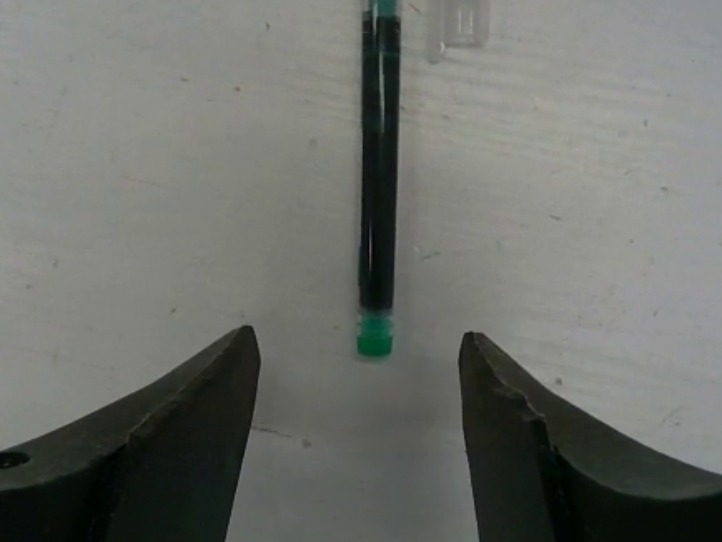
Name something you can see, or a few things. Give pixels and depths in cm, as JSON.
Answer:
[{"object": "green-tipped pen", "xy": [380, 117], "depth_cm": 16.4}]

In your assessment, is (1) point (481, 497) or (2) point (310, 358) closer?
(1) point (481, 497)

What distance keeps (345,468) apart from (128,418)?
10.2 centimetres

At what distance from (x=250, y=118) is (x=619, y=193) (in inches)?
3.88

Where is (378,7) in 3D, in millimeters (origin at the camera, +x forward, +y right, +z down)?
(159, 4, -64)

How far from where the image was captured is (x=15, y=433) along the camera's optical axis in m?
0.190

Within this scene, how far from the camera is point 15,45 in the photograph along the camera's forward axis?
0.565 ft

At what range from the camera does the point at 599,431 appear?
8.9 cm

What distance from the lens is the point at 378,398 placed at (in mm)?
181

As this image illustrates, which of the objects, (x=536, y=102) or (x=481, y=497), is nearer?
(x=481, y=497)

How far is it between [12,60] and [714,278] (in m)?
0.195

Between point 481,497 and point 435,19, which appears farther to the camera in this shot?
point 435,19

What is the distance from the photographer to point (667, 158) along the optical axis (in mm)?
166

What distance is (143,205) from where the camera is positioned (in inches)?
6.96

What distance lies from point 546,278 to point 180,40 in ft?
0.375

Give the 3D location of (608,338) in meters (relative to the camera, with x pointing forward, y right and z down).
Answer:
(0.175, 0.067, 0.018)

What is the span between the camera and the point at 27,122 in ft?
0.574

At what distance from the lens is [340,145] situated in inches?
6.74
